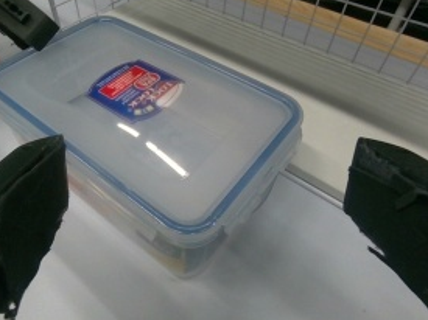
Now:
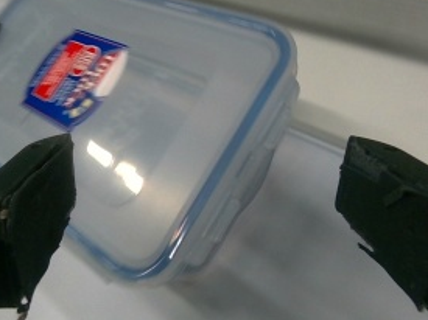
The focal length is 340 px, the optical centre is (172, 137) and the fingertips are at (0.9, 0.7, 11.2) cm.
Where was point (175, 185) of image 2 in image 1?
[212, 181]
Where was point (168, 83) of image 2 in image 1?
[209, 116]
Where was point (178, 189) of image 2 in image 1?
[215, 184]
